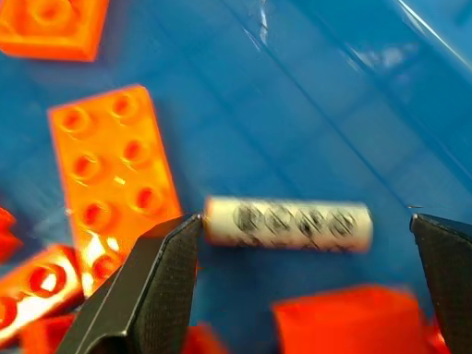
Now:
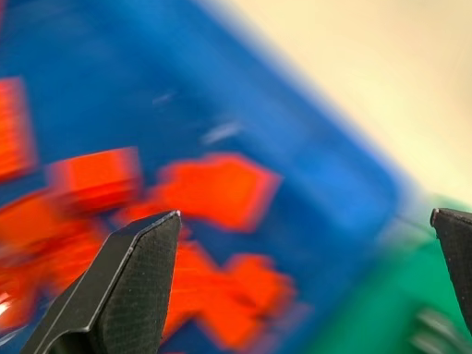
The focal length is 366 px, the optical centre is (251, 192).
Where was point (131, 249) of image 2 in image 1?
on the gripper
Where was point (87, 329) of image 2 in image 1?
on the gripper
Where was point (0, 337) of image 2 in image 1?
out of view
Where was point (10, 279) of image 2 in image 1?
out of view
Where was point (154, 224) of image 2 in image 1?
on the gripper
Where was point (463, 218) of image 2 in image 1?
on the gripper
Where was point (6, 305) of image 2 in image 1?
out of view
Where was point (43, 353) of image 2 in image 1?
on the gripper
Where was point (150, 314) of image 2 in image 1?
on the gripper
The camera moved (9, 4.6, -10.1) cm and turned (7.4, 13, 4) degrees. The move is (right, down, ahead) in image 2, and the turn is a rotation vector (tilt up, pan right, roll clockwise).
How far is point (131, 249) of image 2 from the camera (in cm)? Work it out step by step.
Match in image 1: it moves with the camera, so can't triangulate
Depth ≈ 7.1 cm
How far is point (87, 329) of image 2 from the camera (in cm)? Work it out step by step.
Match in image 1: it moves with the camera, so can't triangulate
Depth ≈ 5.5 cm
